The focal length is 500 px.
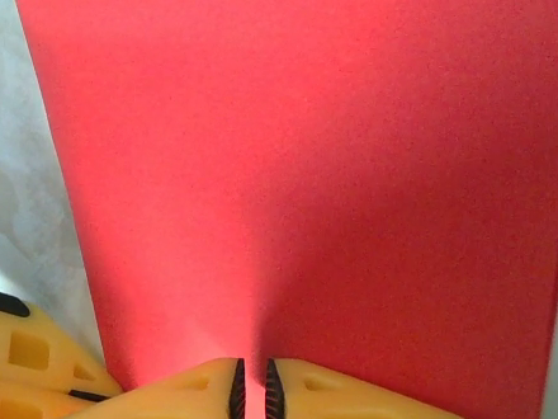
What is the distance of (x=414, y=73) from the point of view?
0.198ft

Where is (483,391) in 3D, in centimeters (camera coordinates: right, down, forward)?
(2.8, 2.5, 7.0)

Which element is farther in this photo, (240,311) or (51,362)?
(51,362)

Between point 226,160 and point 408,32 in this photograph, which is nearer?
point 408,32

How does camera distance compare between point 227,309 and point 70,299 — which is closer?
point 227,309

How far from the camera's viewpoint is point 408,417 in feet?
0.228

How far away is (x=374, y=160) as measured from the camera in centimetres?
6.7

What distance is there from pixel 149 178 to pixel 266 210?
0.091ft

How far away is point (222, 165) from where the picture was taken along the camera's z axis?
0.083m

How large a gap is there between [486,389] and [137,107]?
7.2cm

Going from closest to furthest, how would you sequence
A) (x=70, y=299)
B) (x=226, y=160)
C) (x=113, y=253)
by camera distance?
1. (x=226, y=160)
2. (x=113, y=253)
3. (x=70, y=299)

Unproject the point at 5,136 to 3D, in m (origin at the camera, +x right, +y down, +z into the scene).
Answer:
(-0.074, -0.020, 0.131)

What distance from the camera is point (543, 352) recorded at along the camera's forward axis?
0.064 meters

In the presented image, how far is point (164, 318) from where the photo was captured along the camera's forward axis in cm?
10.8

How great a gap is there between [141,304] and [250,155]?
0.051m

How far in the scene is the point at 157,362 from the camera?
0.115 metres

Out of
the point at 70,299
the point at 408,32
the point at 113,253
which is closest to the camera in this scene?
the point at 408,32

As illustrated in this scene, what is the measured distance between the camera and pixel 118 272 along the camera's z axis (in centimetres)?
11.2

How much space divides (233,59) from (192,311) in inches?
2.04

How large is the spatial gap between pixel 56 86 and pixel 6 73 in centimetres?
2.9

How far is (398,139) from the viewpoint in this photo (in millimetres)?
64

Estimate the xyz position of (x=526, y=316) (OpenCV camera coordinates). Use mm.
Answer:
(31, 13, 64)
